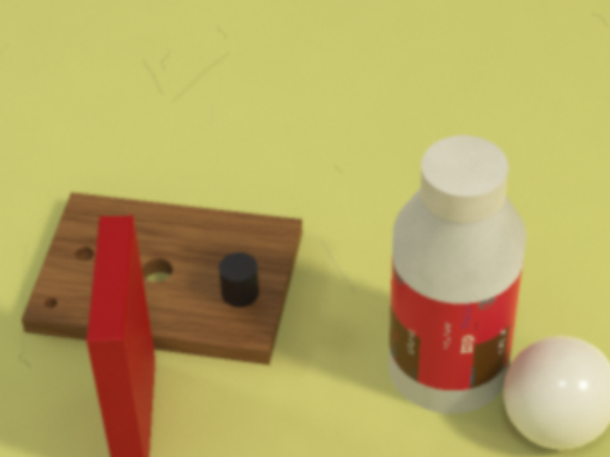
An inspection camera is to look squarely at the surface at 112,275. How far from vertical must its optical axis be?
0°.
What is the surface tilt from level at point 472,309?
90°.
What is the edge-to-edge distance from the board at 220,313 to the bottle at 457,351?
1.9 inches.
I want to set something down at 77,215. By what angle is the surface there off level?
0°.
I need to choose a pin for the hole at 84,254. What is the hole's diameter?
0.3 inches.
